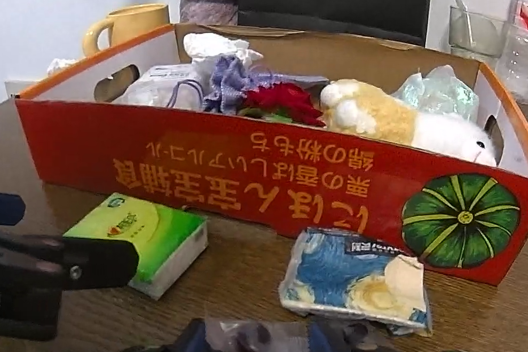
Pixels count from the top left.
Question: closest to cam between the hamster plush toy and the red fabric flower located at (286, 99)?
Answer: Looks like the hamster plush toy.

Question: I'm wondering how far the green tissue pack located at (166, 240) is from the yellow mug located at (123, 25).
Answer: Looks like 17.6 in.

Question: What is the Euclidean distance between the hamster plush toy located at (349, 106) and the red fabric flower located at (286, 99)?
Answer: Best guess: 2.3 in.

